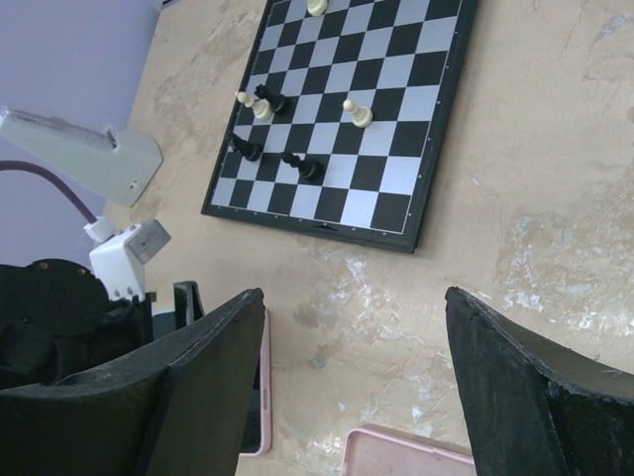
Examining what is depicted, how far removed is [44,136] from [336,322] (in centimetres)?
48.9

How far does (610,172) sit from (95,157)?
0.657 m

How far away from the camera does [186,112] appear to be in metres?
0.701

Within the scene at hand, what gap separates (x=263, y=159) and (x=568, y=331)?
37.0 cm

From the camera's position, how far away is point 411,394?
0.353 metres

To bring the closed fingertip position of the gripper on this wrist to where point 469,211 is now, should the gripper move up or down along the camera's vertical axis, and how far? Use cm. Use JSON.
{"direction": "up", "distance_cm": 5.1}

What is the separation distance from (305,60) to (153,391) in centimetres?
50.1

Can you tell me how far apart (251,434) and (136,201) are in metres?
0.452

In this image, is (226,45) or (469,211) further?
(226,45)

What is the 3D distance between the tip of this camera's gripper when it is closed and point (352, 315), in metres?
0.268

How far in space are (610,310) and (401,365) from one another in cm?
16.7

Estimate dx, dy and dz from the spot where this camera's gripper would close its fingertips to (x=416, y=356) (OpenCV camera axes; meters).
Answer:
(0.073, 0.072, 0.211)

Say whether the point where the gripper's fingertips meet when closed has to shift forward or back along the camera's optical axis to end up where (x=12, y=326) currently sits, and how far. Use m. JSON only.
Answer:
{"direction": "forward", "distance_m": 0.117}

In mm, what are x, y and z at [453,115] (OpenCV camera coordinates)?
(127, -114, 392)

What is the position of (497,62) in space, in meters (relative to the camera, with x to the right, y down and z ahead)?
(0.164, -0.159, 0.377)

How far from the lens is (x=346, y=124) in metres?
0.447

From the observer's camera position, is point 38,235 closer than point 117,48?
Yes

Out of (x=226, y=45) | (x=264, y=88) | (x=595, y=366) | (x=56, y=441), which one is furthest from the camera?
(x=226, y=45)

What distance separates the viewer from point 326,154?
45.5cm

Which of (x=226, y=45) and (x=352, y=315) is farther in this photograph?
(x=226, y=45)

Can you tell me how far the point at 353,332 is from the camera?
40.4 centimetres

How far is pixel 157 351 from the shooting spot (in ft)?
0.309

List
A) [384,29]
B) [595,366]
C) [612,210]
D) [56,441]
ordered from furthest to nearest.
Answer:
[384,29], [612,210], [595,366], [56,441]

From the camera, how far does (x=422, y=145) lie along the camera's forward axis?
382 millimetres

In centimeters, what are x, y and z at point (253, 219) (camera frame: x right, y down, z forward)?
(-7.2, -2.1, 50.4)

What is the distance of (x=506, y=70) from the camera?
0.369 m

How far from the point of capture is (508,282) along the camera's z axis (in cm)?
32.4
